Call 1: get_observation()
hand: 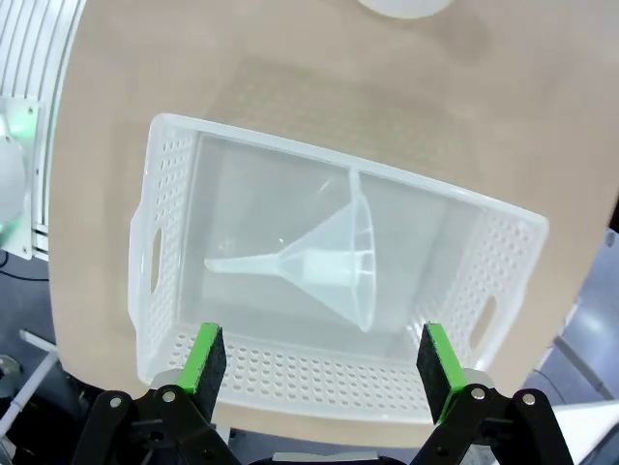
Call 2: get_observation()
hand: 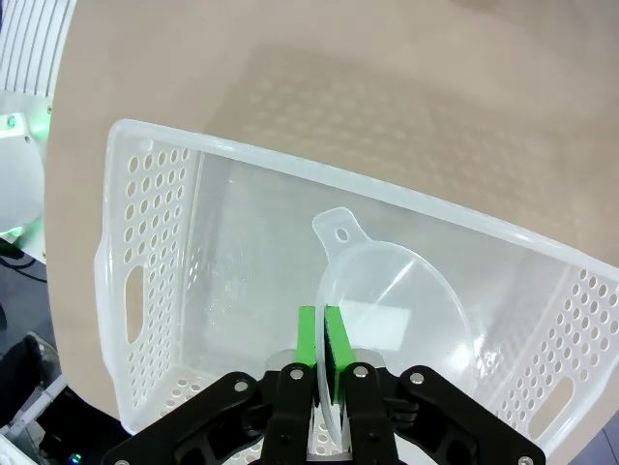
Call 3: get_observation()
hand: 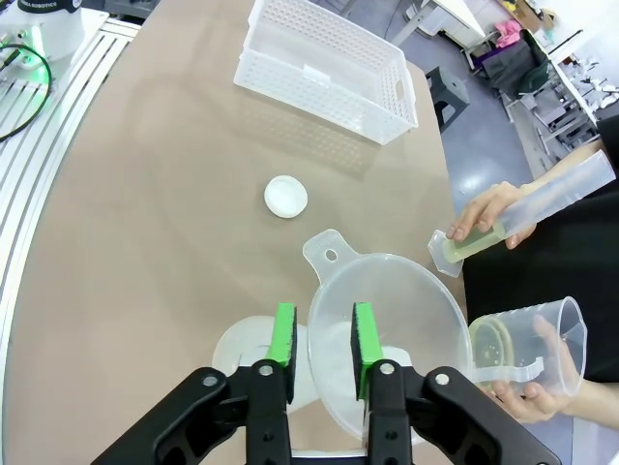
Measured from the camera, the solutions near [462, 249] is 41.7 centimeters away.
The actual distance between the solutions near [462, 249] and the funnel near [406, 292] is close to 27.3 centimeters.
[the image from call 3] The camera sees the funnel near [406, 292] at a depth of 18.3 centimeters.
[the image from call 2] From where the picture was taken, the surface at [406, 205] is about 13.0 centimeters away.
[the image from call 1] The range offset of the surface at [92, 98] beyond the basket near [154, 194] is 3.5 centimeters.
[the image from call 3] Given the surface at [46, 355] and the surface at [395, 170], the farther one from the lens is the surface at [395, 170].
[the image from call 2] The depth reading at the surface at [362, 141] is 19.3 centimeters.
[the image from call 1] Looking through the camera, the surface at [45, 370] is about 127.7 centimeters away.
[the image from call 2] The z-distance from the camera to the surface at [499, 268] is 20.5 centimeters.
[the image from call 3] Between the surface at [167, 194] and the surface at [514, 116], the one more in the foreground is the surface at [167, 194].
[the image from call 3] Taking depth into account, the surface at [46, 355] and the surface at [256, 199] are 28.8 centimeters apart.
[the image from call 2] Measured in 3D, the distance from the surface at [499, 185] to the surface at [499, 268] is 5.5 centimeters.
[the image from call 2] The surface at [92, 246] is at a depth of 24.2 centimeters.
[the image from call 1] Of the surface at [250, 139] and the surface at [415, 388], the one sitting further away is the surface at [415, 388].
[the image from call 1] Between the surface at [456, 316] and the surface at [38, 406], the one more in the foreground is the surface at [456, 316].
